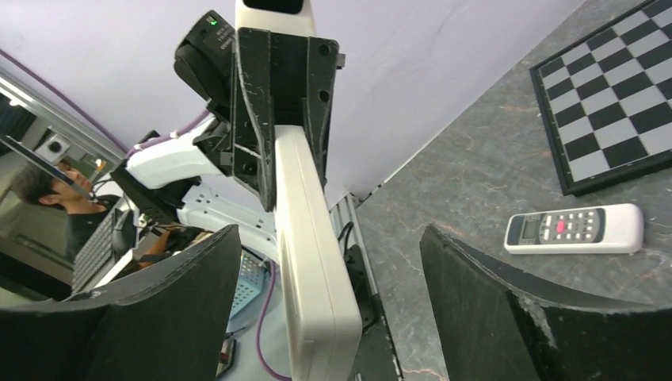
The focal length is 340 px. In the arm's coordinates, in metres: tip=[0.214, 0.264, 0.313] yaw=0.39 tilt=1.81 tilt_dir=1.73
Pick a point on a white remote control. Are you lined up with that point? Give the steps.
White remote control: at (601, 229)
Spot straight below the gripper: (330, 230)
Gap right in the image: about 0.114 m
Gap up in the image: about 0.161 m
Image right, in the arm's axes = (cos(yaw), sin(yaw)) = (cos(0.39), sin(0.39)) = (0.925, 0.380)
Image up, in the arm's axes = (-sin(yaw), cos(yaw)) = (-0.380, 0.925)
Move = gap right * image right + gap up * image up = 0.114 * (0.925, 0.380) + 0.161 * (-0.380, 0.925) = (0.044, 0.192) m
Target = tip + move = (0.214, 0.264) + (0.044, 0.192) = (0.258, 0.456) m
Length of the move = sqrt(0.044^2 + 0.192^2) = 0.197 m
Lined up (within 0.02 m)? 0.197 >= 0.02, so no
